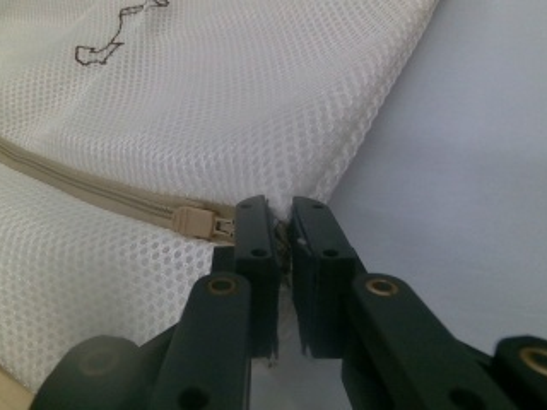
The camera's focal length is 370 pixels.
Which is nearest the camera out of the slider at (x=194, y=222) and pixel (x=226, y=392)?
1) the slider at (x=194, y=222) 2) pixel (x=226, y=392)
2
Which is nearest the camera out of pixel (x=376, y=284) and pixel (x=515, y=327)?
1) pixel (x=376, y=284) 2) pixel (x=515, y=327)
1
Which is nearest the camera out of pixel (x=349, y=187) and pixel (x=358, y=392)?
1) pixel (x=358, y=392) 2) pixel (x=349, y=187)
1
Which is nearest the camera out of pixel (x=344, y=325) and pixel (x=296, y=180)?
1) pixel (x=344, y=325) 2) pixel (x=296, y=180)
1
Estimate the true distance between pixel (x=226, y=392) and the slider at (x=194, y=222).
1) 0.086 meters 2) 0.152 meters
1
